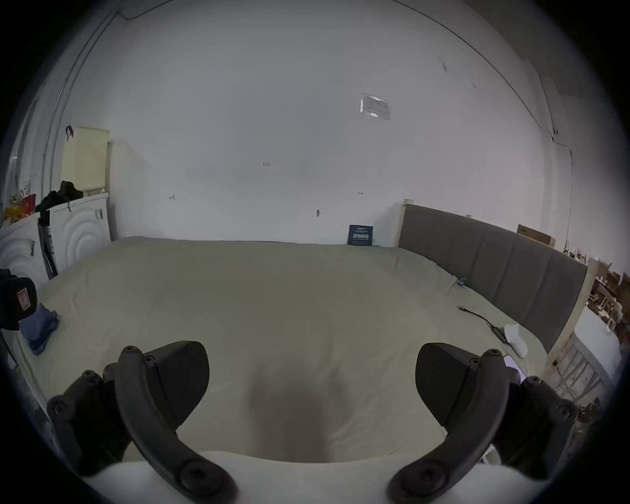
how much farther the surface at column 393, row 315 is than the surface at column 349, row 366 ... 15.9 centimetres
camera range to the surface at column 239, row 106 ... 84.7 centimetres
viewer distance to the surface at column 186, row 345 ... 6.6 centimetres
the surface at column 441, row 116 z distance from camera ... 102.0 centimetres
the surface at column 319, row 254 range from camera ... 94.0 centimetres
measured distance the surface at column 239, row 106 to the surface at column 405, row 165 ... 116.5 centimetres
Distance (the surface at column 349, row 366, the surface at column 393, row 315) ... 22.9 centimetres
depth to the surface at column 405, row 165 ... 113.1 centimetres
